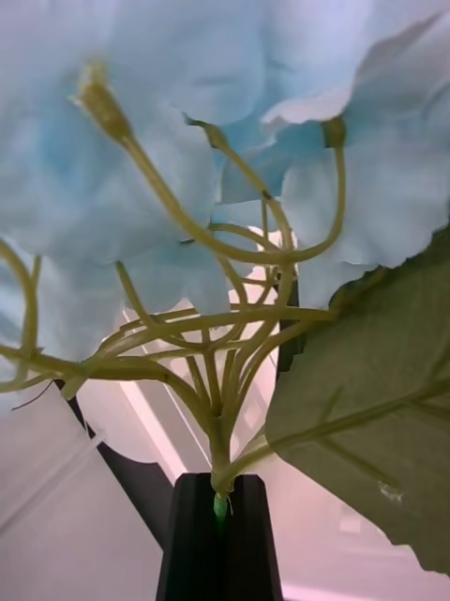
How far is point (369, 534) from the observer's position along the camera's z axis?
13.50 inches

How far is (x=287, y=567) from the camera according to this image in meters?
0.416

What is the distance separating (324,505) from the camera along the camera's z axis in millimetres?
353

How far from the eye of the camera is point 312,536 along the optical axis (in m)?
0.381

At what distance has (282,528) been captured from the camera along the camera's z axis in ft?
1.287

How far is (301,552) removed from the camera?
0.398m

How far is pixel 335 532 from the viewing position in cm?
36.4

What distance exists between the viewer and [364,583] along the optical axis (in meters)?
0.373

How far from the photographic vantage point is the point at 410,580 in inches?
13.56
